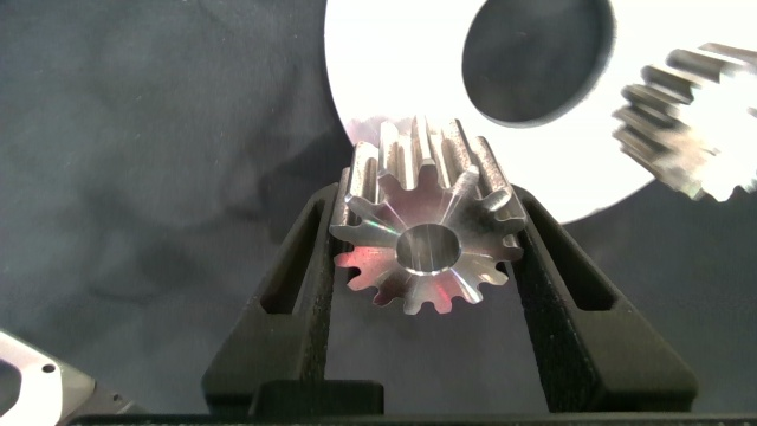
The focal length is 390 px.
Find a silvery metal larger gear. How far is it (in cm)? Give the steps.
Location: (427, 191)
Endpoints: (334, 207), (524, 226)
Size in the image = √((524 - 334)² + (226 - 207)²) = 191 px
True size ≈ 4.7 cm
Distance = focal length × true size / size in the image = 390 × 4.7 / 191 = 9.6 cm
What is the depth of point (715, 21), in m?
0.12
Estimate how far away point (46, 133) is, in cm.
14.5
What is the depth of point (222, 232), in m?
0.17
